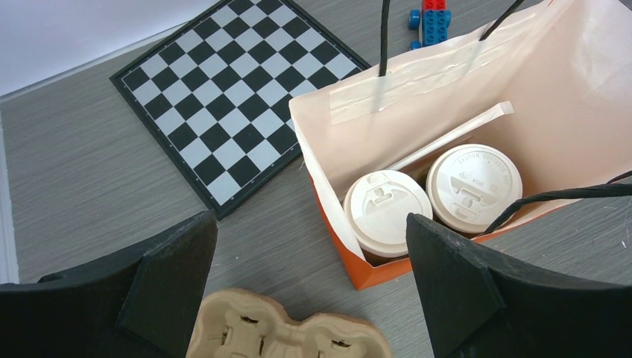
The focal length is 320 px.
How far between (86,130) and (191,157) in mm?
204

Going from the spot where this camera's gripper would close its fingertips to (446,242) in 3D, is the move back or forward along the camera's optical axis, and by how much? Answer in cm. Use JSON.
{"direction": "back", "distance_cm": 4.4}

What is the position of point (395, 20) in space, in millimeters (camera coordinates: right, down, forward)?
(133, -269, 536)

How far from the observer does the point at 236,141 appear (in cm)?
46.2

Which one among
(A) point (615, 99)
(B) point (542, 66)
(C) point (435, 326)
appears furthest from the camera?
(B) point (542, 66)

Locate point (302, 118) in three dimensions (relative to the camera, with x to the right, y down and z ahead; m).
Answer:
(-0.008, -0.040, 0.206)

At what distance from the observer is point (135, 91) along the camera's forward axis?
1.658ft

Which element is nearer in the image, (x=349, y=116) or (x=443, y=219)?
(x=349, y=116)

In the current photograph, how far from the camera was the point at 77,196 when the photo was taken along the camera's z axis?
1.559 feet

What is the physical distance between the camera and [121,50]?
0.567 m

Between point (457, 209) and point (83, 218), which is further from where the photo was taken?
point (83, 218)

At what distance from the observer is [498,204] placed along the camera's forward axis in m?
0.306

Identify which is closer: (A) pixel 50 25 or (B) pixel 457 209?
(B) pixel 457 209

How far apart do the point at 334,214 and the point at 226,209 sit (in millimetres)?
287

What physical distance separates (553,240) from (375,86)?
0.354 meters

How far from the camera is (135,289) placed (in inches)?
3.28

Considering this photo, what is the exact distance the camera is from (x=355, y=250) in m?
0.166

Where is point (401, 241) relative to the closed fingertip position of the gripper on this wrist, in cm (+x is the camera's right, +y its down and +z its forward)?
(8.2, 3.8, 15.1)

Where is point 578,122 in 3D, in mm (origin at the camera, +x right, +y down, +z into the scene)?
(203, -45, 246)

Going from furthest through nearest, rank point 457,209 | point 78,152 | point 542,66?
point 78,152 > point 457,209 > point 542,66

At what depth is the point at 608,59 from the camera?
8.25 inches

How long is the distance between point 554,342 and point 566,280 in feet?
0.063

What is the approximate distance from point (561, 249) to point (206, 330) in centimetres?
43.6

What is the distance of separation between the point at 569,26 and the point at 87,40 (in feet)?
2.174

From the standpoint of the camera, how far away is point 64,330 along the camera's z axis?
0.060 metres

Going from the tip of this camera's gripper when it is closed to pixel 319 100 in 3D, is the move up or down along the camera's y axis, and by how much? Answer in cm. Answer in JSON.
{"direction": "up", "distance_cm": 6.8}

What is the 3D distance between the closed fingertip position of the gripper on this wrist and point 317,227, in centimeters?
28.8
